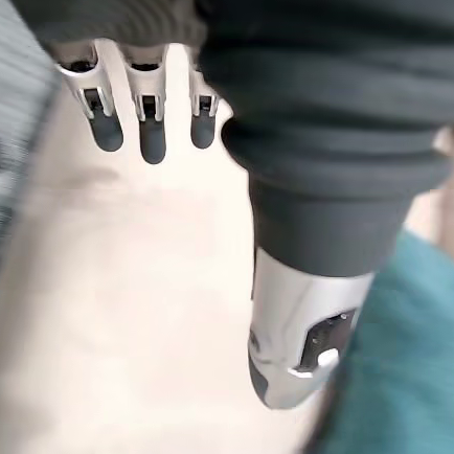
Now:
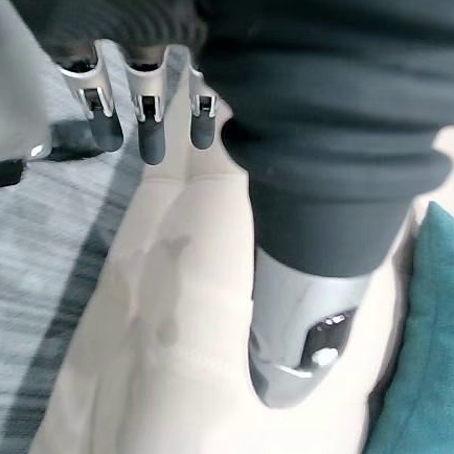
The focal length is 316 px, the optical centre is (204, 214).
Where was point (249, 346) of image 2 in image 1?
on the gripper
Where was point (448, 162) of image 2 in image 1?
on the gripper
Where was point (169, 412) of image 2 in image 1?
out of view
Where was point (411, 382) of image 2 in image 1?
[342, 439]
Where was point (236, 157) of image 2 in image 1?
on the gripper
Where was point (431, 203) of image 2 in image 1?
hidden
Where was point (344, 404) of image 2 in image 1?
out of view
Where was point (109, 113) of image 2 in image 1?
on the gripper
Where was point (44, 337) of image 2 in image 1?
out of view
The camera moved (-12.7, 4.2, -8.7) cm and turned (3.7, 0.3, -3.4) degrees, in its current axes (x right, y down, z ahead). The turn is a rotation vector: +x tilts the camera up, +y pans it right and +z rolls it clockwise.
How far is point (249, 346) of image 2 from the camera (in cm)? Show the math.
Match in image 1: it moves with the camera, so can't triangulate
Depth by eye ≈ 8.5 cm
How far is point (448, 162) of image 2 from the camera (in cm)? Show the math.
Match in image 1: it moves with the camera, so can't triangulate
Depth by eye ≈ 5.8 cm
